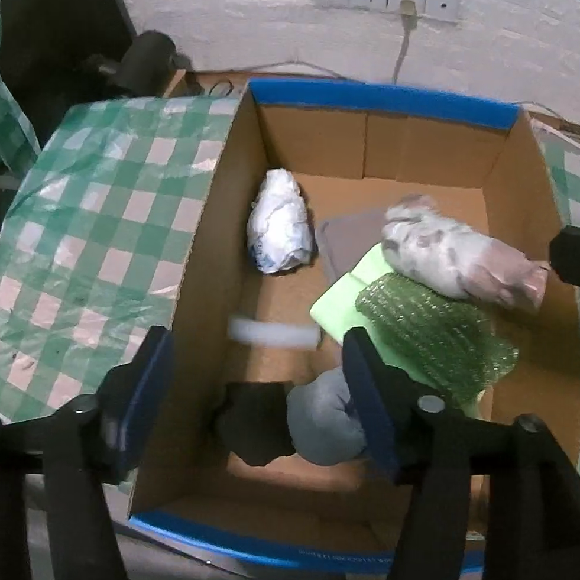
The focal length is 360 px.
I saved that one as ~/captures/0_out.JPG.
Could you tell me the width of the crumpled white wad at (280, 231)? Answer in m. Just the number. 0.050
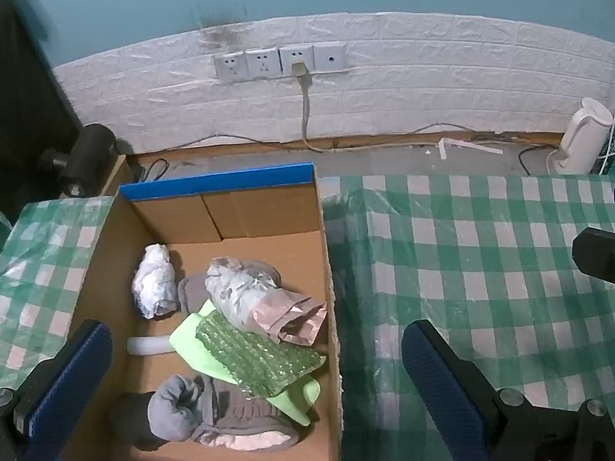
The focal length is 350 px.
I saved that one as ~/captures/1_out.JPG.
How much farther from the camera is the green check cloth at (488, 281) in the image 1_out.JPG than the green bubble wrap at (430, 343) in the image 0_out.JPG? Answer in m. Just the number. 0.144
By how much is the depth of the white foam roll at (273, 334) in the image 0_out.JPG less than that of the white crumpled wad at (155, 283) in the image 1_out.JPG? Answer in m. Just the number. 0.097
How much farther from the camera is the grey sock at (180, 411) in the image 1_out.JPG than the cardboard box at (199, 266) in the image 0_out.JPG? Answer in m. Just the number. 0.041
